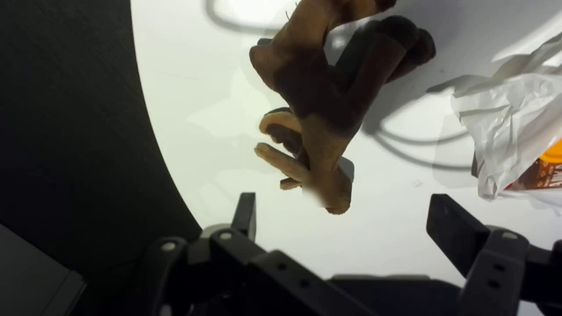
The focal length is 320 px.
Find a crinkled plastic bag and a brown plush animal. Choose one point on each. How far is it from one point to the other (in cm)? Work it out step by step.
Crinkled plastic bag: at (508, 105), depth ≈ 26.0 cm
Brown plush animal: at (328, 92), depth ≈ 25.9 cm
Gap across the image ≈ 14.5 cm
Depth gap = 26.0 − 25.9 = 0.1 cm
Straight-line distance = √(gap across the image² + depth gap²) = √(14.5² + 0.1²) = 14.5 cm
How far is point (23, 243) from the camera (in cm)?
186.4
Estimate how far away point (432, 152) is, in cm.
34.3
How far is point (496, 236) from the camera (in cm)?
11.6
